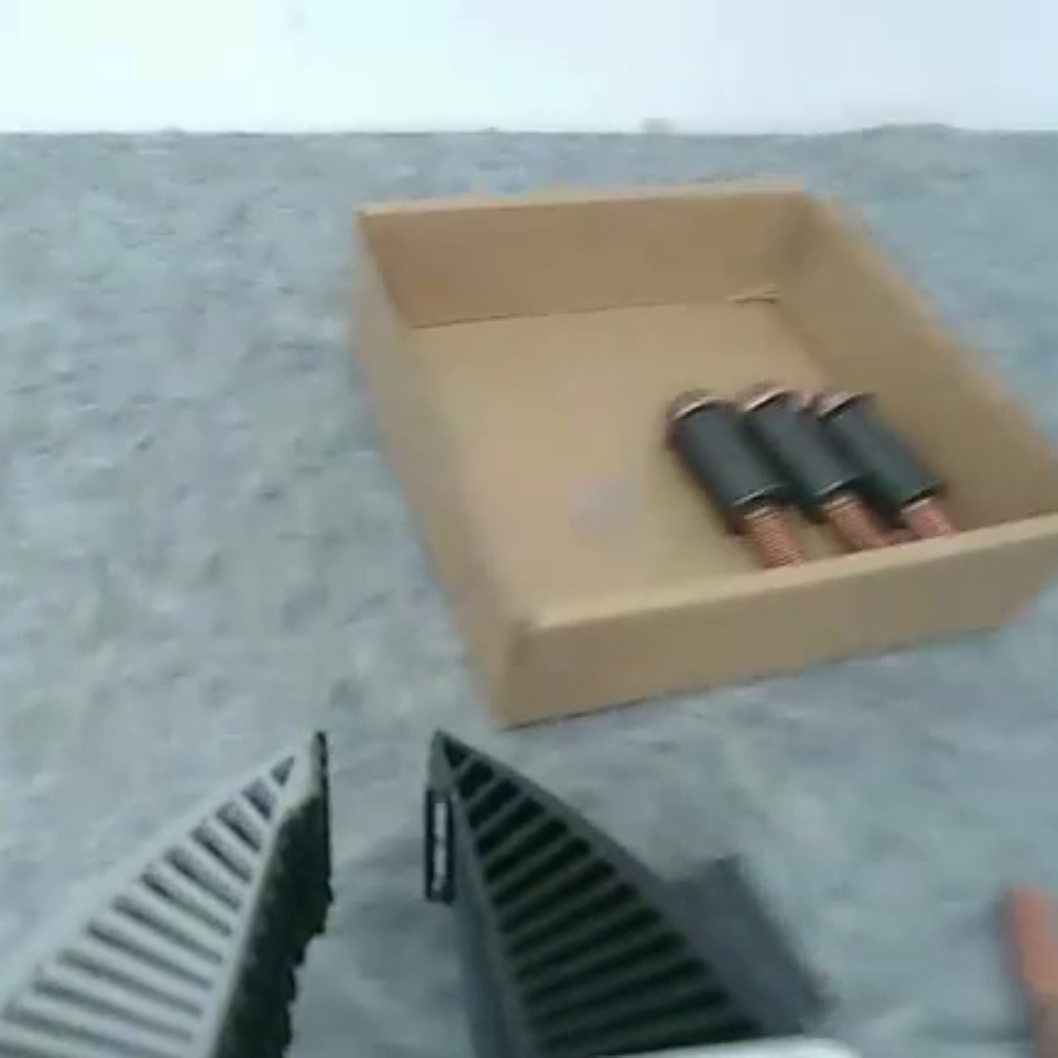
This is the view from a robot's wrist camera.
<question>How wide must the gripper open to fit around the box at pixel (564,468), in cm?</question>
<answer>14.0 cm</answer>
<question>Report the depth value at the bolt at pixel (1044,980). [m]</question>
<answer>0.197 m</answer>
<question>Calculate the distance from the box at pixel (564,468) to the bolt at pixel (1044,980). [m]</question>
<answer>0.146 m</answer>
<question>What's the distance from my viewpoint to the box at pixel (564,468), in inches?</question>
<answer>10.7 in</answer>
